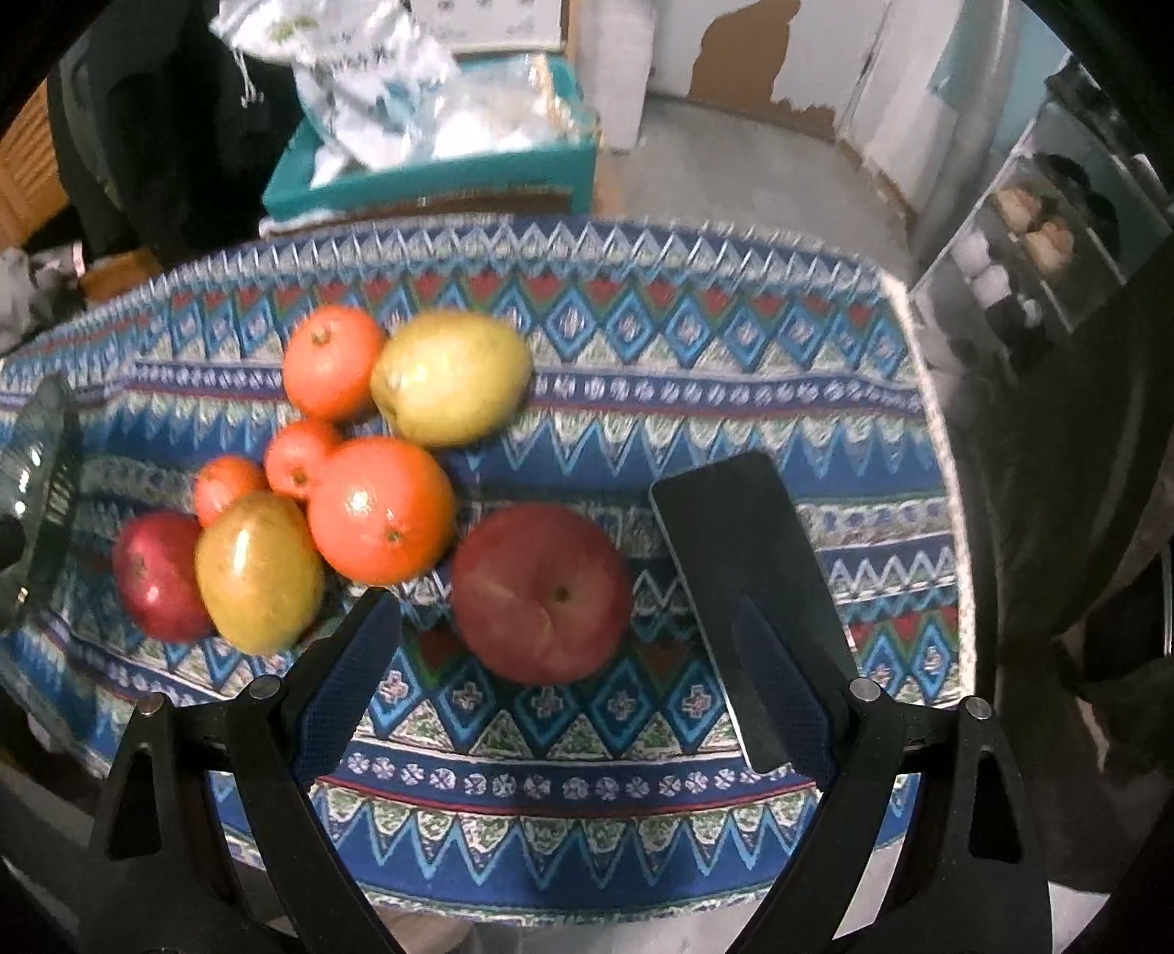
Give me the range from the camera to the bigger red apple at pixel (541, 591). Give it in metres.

Approx. 0.156 m.

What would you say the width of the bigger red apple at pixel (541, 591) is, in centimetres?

Approx. 6.9 cm.

